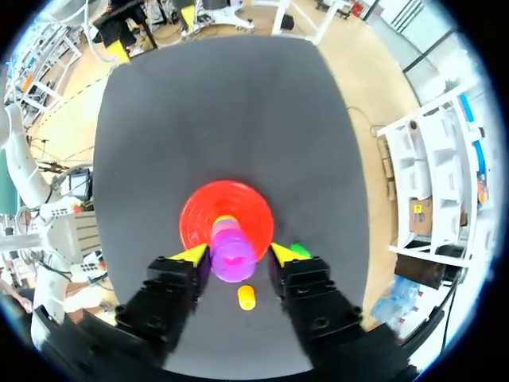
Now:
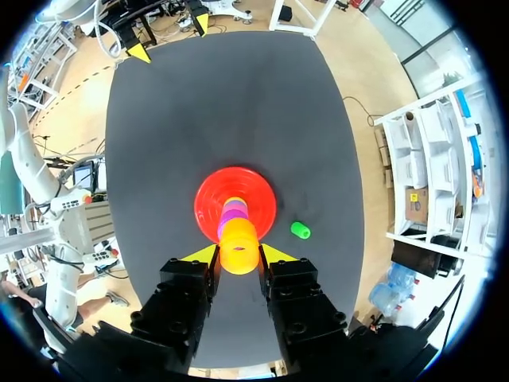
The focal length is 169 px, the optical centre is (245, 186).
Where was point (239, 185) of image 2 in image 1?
[232, 202]
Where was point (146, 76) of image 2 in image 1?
[140, 81]
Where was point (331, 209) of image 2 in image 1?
[334, 228]
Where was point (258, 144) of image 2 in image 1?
[254, 156]
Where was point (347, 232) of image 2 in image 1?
[351, 252]
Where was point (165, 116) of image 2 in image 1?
[155, 124]
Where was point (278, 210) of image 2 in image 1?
[276, 229]
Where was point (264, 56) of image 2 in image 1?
[263, 61]
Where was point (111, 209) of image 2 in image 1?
[98, 221]
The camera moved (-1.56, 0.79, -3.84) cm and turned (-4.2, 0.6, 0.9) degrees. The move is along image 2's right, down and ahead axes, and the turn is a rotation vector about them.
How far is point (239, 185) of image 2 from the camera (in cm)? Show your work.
In image 1: (232, 202)
Lens distortion: small
With the camera's turn undone = (232, 202) rotated by (4.2, -0.6, -0.9) degrees = (230, 190)
Disparity in x = 230 - 239 = -9 px, too small to triangulate
Estimated depth ≈ 33.6 cm
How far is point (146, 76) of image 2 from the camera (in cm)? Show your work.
In image 1: (140, 81)
Lens distortion: too large to triangulate
Estimated depth ≈ 33.9 cm
